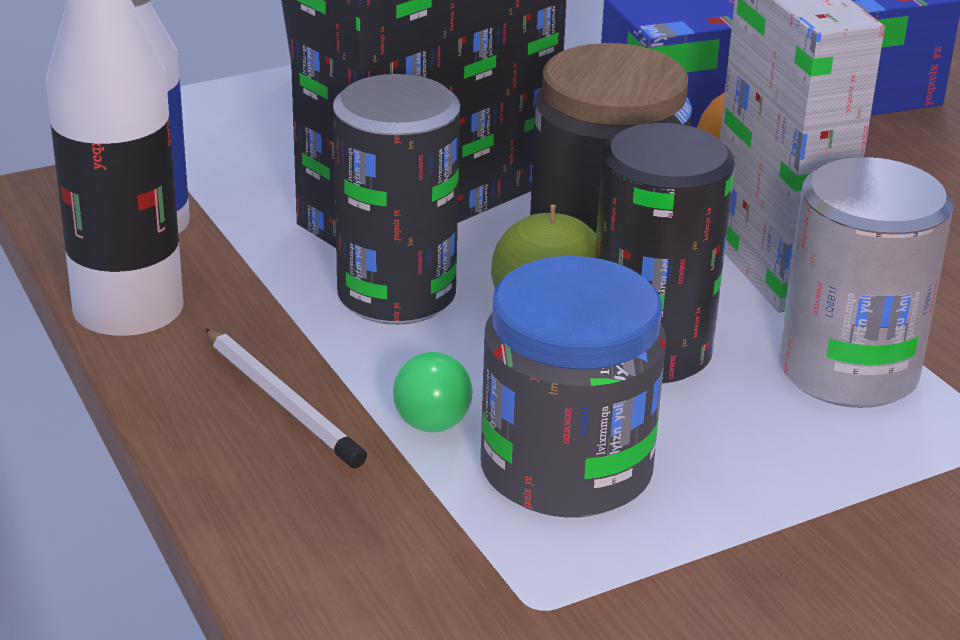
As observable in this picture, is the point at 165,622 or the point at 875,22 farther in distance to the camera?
the point at 165,622

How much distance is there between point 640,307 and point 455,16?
0.854 ft

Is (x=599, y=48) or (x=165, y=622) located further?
(x=165, y=622)

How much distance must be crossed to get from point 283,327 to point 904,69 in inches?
18.97

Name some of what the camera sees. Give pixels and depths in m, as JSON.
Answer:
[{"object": "ball", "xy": [432, 392], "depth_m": 0.859}]

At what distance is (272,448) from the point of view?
87.0cm

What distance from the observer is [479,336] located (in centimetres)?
95.8

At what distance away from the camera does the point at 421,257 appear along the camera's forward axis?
94.2cm

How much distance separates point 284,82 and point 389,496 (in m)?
0.460

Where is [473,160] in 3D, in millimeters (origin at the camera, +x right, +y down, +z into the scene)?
(-4, -94, 1046)

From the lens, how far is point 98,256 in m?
0.925

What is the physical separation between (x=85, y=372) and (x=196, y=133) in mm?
273

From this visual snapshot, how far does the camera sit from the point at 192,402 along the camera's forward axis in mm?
901

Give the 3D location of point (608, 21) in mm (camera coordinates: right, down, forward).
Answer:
(84, -195, 1161)

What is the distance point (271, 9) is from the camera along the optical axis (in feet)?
10.993

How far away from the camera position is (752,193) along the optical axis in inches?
39.02

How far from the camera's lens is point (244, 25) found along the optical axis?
328.5cm

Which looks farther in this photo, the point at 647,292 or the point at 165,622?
the point at 165,622
